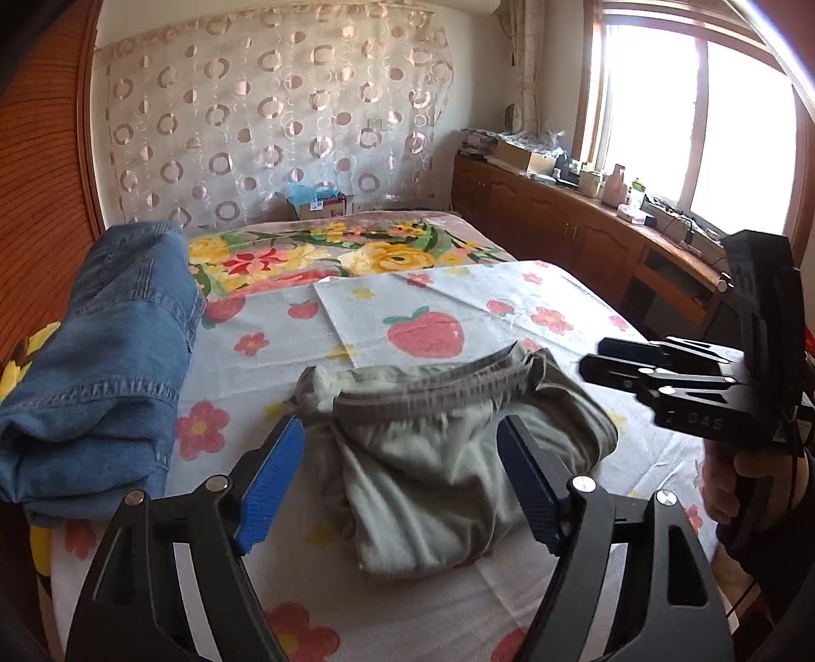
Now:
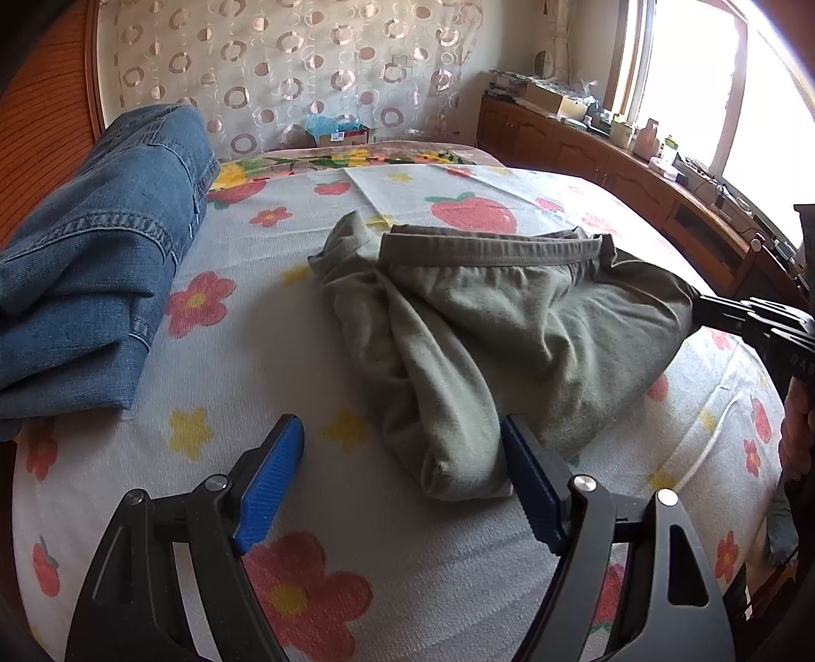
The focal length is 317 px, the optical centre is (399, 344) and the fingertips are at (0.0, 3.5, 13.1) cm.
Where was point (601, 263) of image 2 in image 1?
[529, 384]
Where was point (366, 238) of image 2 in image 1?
[324, 392]
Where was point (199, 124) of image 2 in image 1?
[182, 262]
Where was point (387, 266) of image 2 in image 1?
[338, 420]
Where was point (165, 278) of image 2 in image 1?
[174, 417]
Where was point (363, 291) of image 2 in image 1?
[322, 440]
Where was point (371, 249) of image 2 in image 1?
[328, 401]
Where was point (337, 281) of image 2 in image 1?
[306, 430]
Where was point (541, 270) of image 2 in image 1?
[460, 415]
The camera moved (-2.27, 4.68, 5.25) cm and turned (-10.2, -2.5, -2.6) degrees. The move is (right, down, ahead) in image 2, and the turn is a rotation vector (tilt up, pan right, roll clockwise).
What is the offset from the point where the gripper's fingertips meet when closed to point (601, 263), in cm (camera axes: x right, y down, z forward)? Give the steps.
In image 1: (529, 384)
Lens distortion: too large to triangulate
Estimated depth ≈ 16.5 cm
Right of the camera ≈ 12.7 cm
Down from the camera ≈ -5.1 cm
Offset = (right, down, depth) − fingertips = (12.7, -5.1, 16.5) − (0.0, 3.5, 13.1) = (12.7, -8.6, 3.4) cm
Would the fingertips close on that exact spot? no
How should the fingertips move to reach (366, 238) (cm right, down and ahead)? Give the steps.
In image 1: (324, 392)
Lens distortion: small
Corrected for the turn = (324, 392) rotated by (10.2, 2.5, 2.6) degrees = (338, 332)
Disparity in y = 332 − 238 = 94 px
Pixels from centre = 332 − 344 = -12 px
Depth = (focal length × move down − pixels from centre × move ahead) / disparity = (317 × 4.68 − (-12) × 5.25) / 94 = (1483.56 − (-63)) / 94 = 1546.56 / 94 = 16.5 cm
Right of the camera ≈ -1.8 cm
Down from the camera ≈ -5.7 cm
Offset = (right, down, depth) − fingertips = (-1.8, -5.7, 16.5) − (0.0, 3.5, 13.1) = (-1.8, -9.2, 3.4) cm
Would the fingertips close on that exact spot? no
